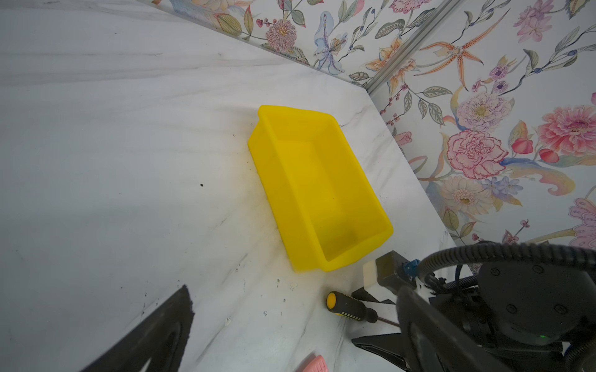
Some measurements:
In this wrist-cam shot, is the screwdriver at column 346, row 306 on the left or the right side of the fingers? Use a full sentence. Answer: In the photo, the screwdriver at column 346, row 306 is found to the right of the gripper.
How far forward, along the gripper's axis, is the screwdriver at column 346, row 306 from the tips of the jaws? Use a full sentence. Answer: To be level with the screwdriver at column 346, row 306, the gripper must still advance 0.121 m.
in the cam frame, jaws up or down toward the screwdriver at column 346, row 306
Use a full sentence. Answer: To aim directly at the screwdriver at column 346, row 306, the end effector must shift, in its own camera frame, down.
